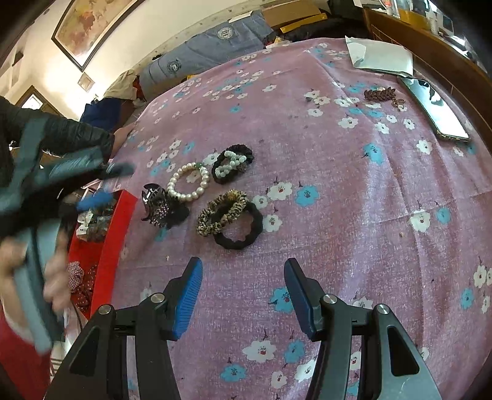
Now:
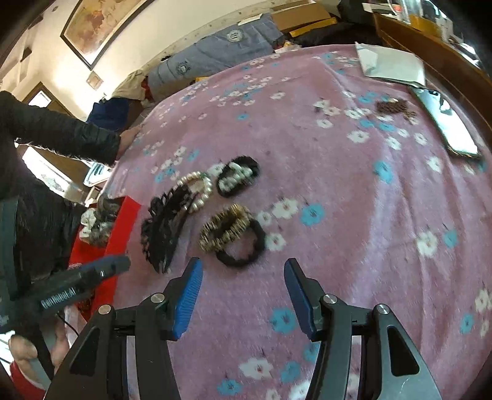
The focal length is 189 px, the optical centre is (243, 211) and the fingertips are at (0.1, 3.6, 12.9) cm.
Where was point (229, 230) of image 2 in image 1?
[227, 214]
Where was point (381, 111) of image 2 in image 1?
[370, 99]
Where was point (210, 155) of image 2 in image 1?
[205, 146]
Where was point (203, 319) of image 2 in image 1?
[204, 304]
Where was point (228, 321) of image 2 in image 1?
[228, 304]
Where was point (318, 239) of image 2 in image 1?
[313, 218]
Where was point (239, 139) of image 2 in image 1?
[232, 130]
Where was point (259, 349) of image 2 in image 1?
[261, 331]
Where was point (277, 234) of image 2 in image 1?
[273, 215]
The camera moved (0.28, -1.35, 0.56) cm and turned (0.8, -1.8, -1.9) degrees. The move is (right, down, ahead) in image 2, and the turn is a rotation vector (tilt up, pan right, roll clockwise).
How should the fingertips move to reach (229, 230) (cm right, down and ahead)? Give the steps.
In image 1: (227, 214)
Lens distortion: small
Without the rotation = (227, 214) rotated by (-0.8, 1.8, 1.9) degrees = (233, 216)
Disparity in y = 216 - 230 = -14 px
Pixels from centre = 216 - 211 = 5 px
Depth = (focal length * move down - pixels from centre * move ahead) / disparity = (189 * (-1.35) - 5 * 0.56) / (-14) = (-255.15 - 2.8) / (-14) = -257.95 / (-14) = 18.4 cm
Right of the camera = (x - centre x) * depth / focal length = (229 - 243) * 18.4 / 189 = -1.4 cm
Down from the camera = (y - centre y) * depth / focal length = (230 - 211) * 18.4 / 189 = 1.8 cm
Offset = (right, down, depth) - fingertips = (-1.4, 1.8, 18.4) - (0.1, 3.6, 12.9) = (-1.5, -1.8, 5.5) cm
Would closing now pinch that exact spot? no
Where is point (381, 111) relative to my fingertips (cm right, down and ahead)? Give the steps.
In image 1: (370, 99)
Lens distortion: too large to triangulate
Depth by eye ≈ 18.0 cm
Right of the camera ≈ 19.1 cm
Down from the camera ≈ -13.9 cm
Offset = (right, down, depth) - fingertips = (19.1, -13.9, 18.0) - (0.1, 3.6, 12.9) = (19.0, -17.5, 5.1) cm
Would closing now pinch that exact spot? no
